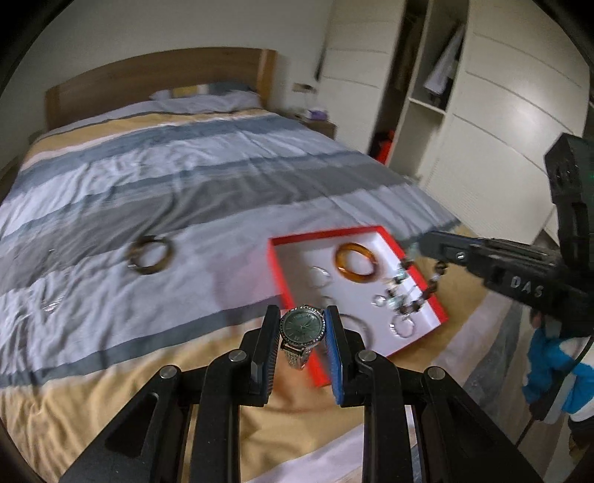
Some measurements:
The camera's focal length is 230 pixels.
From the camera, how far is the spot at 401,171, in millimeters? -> 1615 millimeters, roughly.
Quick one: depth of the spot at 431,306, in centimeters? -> Somewhere near 30.1 centimeters.
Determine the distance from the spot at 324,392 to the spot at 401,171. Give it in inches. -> Somewhere around 70.1 inches.
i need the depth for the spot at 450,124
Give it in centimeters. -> The depth is 94.0 centimeters.
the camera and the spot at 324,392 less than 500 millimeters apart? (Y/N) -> Y
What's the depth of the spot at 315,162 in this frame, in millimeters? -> That's 658 millimeters.
